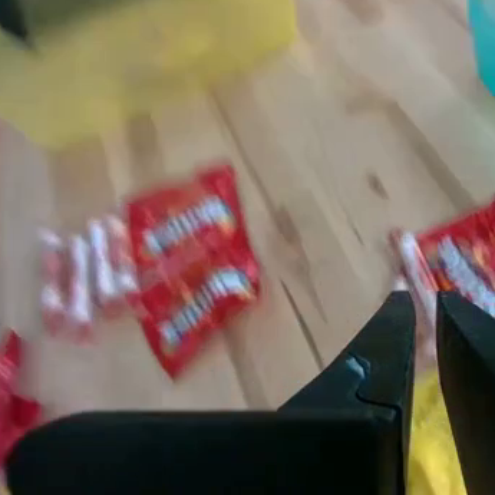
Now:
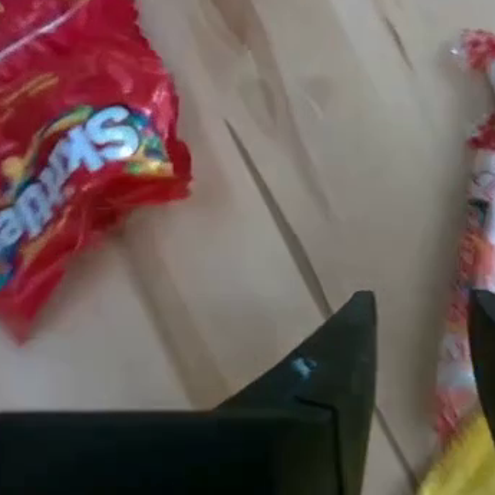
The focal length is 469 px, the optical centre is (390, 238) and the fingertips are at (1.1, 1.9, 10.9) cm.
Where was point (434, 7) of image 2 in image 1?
[375, 223]
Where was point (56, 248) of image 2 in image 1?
[201, 331]
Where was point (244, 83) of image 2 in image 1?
[289, 262]
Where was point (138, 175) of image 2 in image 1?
[240, 297]
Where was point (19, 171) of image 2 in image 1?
[190, 297]
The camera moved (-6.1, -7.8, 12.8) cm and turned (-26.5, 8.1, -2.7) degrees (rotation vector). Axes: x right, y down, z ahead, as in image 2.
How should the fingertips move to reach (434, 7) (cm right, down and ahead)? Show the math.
In image 1: (375, 223)
Lens distortion: small
With the camera's turn undone = (375, 223) rotated by (26.5, -8.1, 2.7) degrees = (306, -20)
Disparity in x = 306 - 434 = -128 px
Pixels from centre = 306 - 390 = -84 px
Depth = (focal length × move right - pixels from centre × move ahead) / disparity = (469 × (-6.1) - (-84) × 12.8) / (-128) = (-2860.9 - (-1075.2)) / (-128) = -1785.7 / (-128) = 14.0 cm
Right of the camera = (x - centre x) × depth / focal length = (434 - 390) × 14.0 / 469 = 1.3 cm
Down from the camera = (y - centre y) × depth / focal length = (7 - 238) × 14.0 / 469 = -6.9 cm
Offset = (right, down, depth) - fingertips = (1.3, -6.9, 14.0) - (1.1, 1.9, 10.9) = (0.2, -8.8, 3.1) cm
If I closed now, would that point be between the fingertips? no
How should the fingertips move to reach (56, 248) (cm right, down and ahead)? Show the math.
In image 1: (201, 331)
Lens distortion: small
With the camera's turn undone = (201, 331) rotated by (26.5, -8.1, 2.7) degrees = (113, 96)
Disparity in y = 96 - 248 = -152 px
Pixels from centre = 96 - 238 = -142 px
Depth = (focal length × move down - pixels from centre × move ahead) / disparity = (469 × (-7.8) - (-142) × 12.8) / (-152) = (-3658.2 - (-1817.6)) / (-152) = -1840.6 / (-152) = 12.1 cm
Right of the camera = (x - centre x) × depth / focal length = (56 - 390) × 12.1 / 469 = -8.6 cm
Down from the camera = (y - centre y) × depth / focal length = (248 - 238) × 12.1 / 469 = 0.3 cm
Offset = (right, down, depth) - fingertips = (-8.6, 0.3, 12.1) - (1.1, 1.9, 10.9) = (-9.7, -1.6, 1.2) cm
If I closed now, would that point be between the fingertips? no
